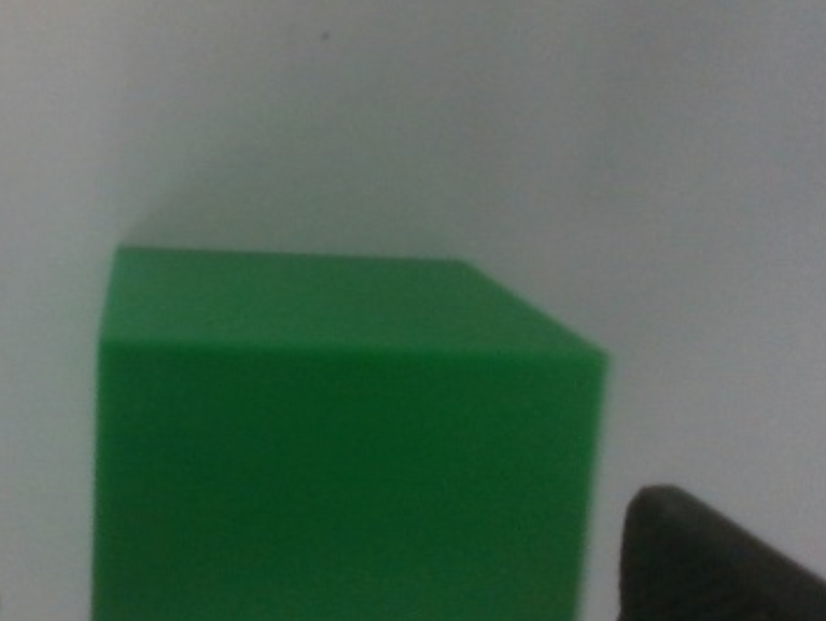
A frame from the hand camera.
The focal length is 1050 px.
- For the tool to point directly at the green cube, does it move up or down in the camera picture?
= up
